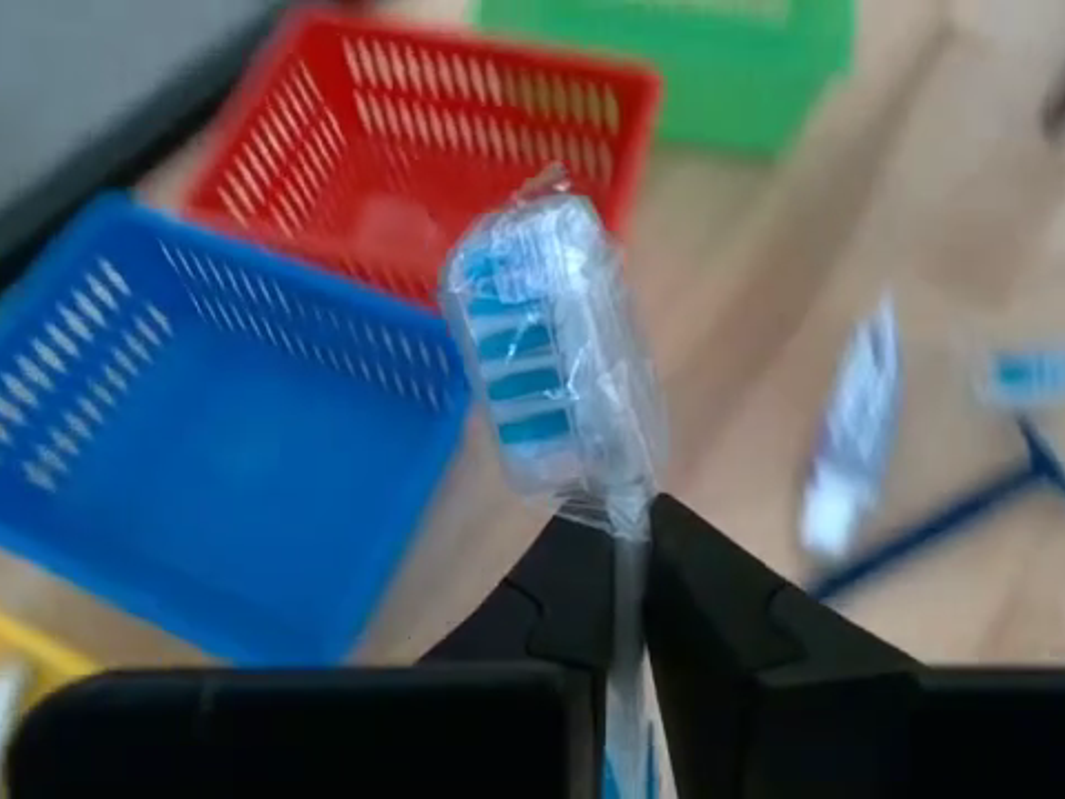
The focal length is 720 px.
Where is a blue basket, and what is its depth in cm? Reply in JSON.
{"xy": [185, 431], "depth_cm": 27.0}
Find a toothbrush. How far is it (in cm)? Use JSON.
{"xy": [531, 280], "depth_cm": 9.0}
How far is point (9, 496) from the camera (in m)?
0.238
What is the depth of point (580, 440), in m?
0.094
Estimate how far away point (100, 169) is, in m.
0.303
